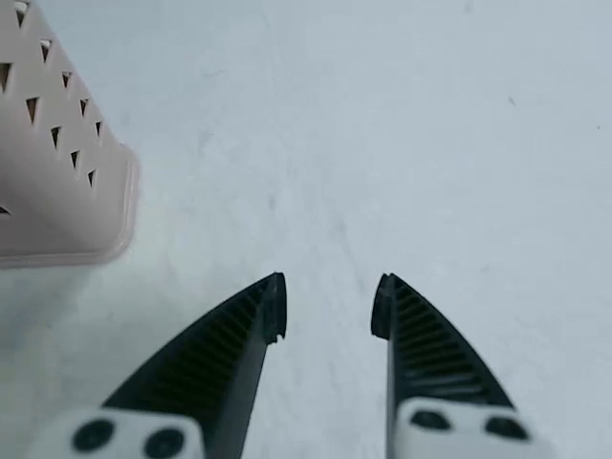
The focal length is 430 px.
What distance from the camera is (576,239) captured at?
0.238 m

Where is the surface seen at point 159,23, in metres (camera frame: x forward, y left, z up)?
(0.292, 0.105, 0.139)

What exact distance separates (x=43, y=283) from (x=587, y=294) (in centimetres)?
28.3

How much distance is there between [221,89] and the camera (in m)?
0.272

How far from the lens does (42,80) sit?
6.13 inches

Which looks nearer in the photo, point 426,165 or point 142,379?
point 142,379

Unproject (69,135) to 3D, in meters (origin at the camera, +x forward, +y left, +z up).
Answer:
(0.176, 0.100, 0.038)

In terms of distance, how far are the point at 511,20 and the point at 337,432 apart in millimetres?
287

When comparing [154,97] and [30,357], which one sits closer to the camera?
[30,357]

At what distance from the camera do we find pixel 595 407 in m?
0.206

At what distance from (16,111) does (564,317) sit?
0.833ft

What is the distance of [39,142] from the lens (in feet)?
0.509

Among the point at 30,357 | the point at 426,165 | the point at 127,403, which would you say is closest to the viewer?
the point at 127,403

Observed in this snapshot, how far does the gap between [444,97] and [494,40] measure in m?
0.062

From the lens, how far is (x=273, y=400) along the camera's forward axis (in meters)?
0.205

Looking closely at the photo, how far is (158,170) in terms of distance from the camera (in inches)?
9.81

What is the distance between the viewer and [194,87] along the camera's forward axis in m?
0.271

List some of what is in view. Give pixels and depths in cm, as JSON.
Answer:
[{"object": "basket", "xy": [58, 163], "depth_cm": 16.8}]
